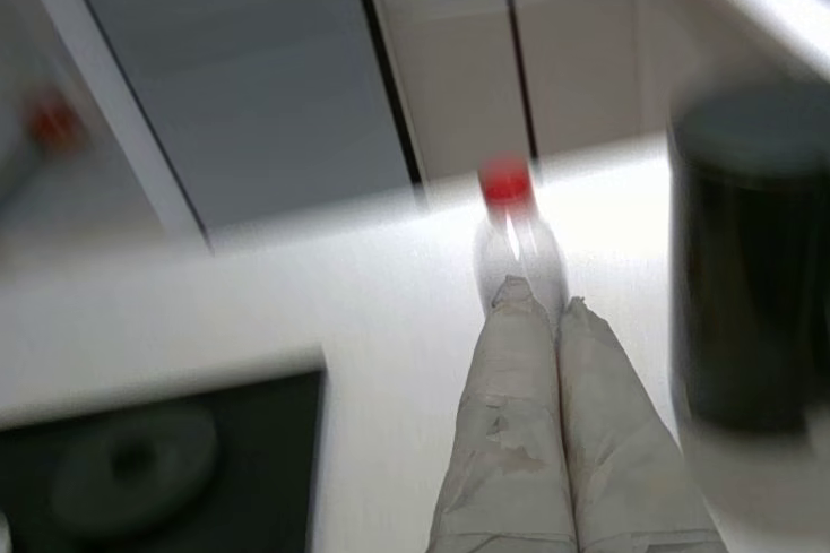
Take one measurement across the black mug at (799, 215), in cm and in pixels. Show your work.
Real span ≈ 21.7 cm
Edge pixels: (798, 81), (802, 429)
Span in the image = sqrt((802 - 798)^2 + (429 - 81)^2) = 348 px
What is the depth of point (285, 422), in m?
0.612
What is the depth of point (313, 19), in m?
1.708
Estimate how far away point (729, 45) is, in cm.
141.6
